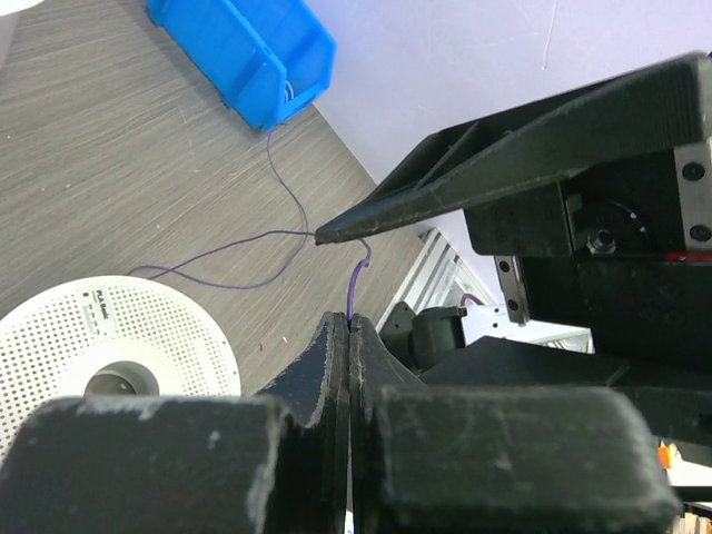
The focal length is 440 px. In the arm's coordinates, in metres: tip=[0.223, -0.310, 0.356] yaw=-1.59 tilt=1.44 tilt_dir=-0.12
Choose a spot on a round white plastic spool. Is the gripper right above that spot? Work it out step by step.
Round white plastic spool: pixel (135, 328)
Spot straight below the gripper: (104, 441)
Error right in the picture ≈ -0.014 m (measured parallel to the ground, though from here the point appears right of the landing spot)
Error up in the picture ≈ 0.079 m
Picture right, in the arm's axes = (cos(yaw), sin(yaw)) = (cos(-1.59), sin(-1.59)) = (-0.019, -1.000)
Picture up, in the arm's axes = (-sin(yaw), cos(yaw)) = (1.000, -0.019)
Move = error right × picture right + error up × picture up = -0.014 × (-0.019, -1.000) + 0.079 × (1.000, -0.019) = (0.079, 0.012) m
Target = tip + move = (0.223, -0.310) + (0.079, 0.012) = (0.302, -0.298) m
Length of the move = √(0.079² + 0.012²) = 0.080 m
Lined up (within 0.02 m)? 0.080 ≥ 0.02, so no
